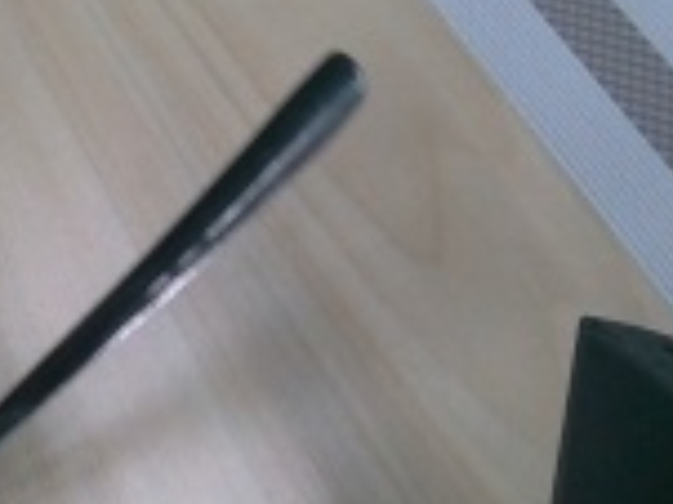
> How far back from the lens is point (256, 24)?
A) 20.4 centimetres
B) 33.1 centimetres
A) 20.4 centimetres
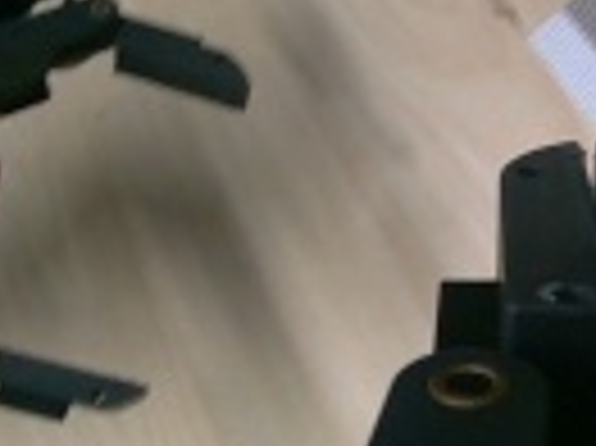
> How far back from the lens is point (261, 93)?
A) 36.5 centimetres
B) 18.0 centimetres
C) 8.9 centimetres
A) 36.5 centimetres
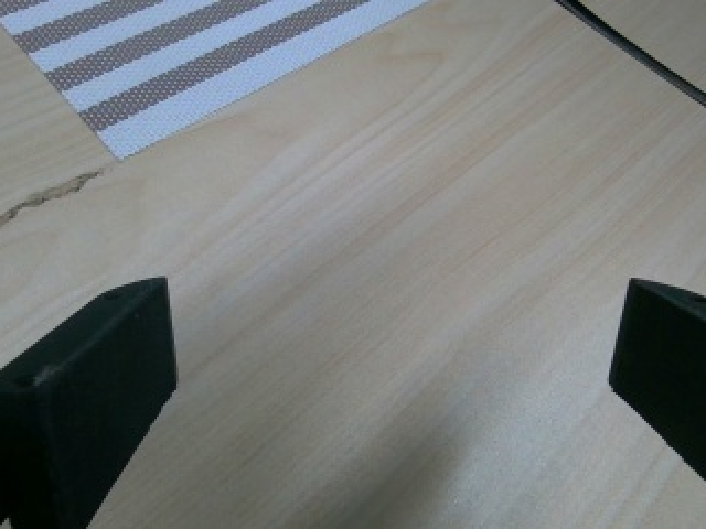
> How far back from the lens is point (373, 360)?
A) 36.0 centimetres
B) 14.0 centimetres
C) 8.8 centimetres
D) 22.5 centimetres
B) 14.0 centimetres
